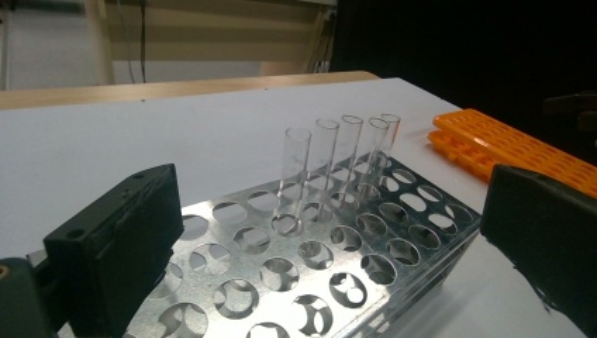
[request] Locate the test tube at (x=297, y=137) first; is the orange rack at (x=479, y=142) on its left or right side in the image?
[reply] right
[request] The gripper's maximum opening is 3 centimetres. Is the test tube narrow enough to go between the fingers?
[reply] yes
[request] Judging by depth from the camera, is the orange rack at (x=479, y=142) closer or farther than the test tube?
[reply] farther
